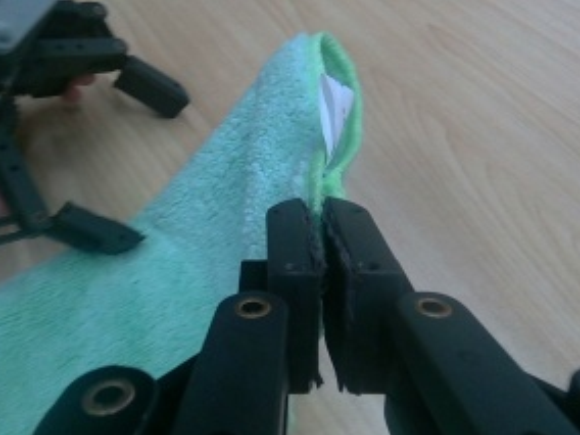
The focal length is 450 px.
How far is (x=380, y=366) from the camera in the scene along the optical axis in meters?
0.076

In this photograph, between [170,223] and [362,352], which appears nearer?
[362,352]

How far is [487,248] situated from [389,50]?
5.67 inches

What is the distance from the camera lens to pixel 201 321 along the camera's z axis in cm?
20.1

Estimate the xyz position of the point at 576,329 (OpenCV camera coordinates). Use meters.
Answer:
(0.124, 0.049, 0.196)

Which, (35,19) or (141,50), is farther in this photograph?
(141,50)

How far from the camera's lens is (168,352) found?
0.195 m

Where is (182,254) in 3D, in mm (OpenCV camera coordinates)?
(-52, 18, 214)

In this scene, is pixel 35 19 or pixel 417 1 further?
pixel 417 1

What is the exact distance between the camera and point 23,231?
18.4cm

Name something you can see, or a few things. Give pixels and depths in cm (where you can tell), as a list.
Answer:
- white label (335, 109)
- towel (150, 272): 21.3 cm

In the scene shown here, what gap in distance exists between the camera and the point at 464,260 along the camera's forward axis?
214 mm

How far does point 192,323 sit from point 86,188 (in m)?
0.107

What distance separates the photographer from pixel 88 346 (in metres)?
0.197

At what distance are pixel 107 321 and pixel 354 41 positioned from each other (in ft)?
0.738

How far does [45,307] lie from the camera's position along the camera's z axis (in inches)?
8.00

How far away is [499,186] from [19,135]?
282 mm

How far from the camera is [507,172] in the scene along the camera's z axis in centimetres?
23.6
